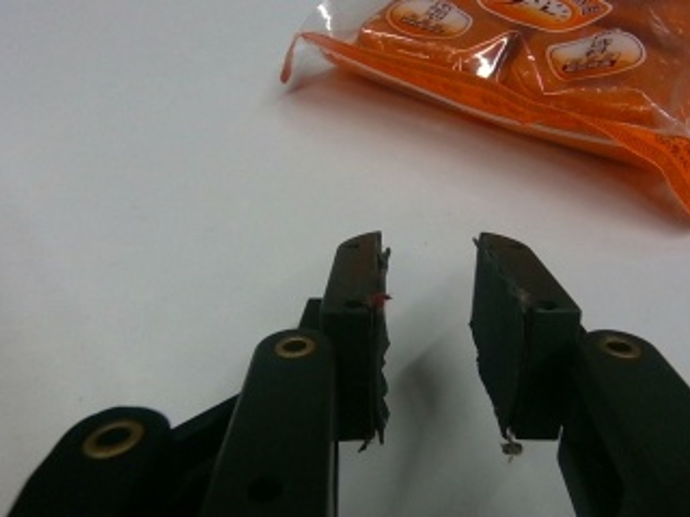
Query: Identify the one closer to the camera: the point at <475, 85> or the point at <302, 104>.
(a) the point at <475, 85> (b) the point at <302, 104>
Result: a
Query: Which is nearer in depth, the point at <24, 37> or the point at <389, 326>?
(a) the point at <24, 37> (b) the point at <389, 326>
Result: b
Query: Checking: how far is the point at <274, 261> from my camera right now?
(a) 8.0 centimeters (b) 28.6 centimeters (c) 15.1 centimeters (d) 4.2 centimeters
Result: c
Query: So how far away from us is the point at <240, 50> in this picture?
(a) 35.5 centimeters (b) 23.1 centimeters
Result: b
